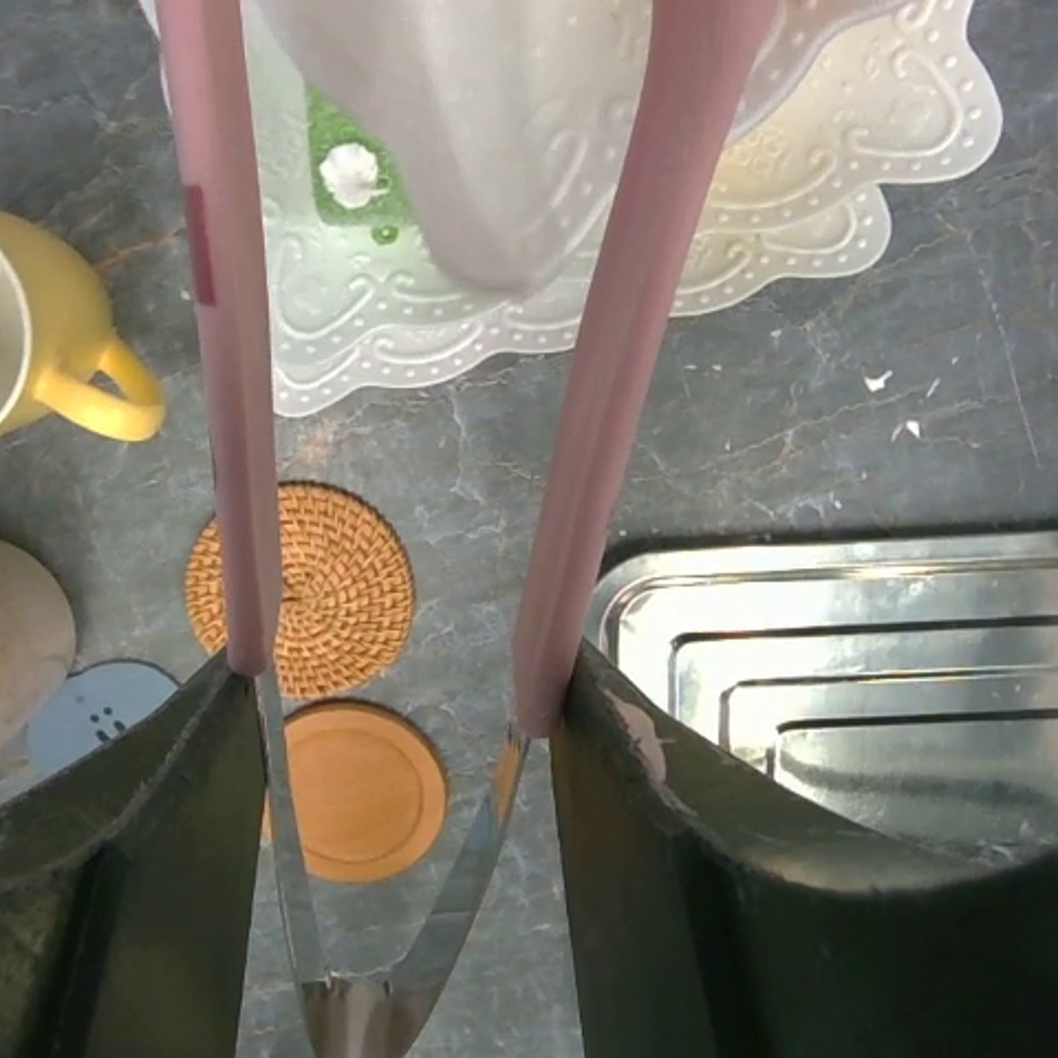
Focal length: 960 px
- If something struck the wooden coaster at column 364, row 765 on its right as seen in the photo, would the wooden coaster at column 364, row 765 move toward the middle or the edge of the frame?
= the edge
- Which side edge of the image is the wooden coaster at column 364, row 765 close to, left or right?
= left
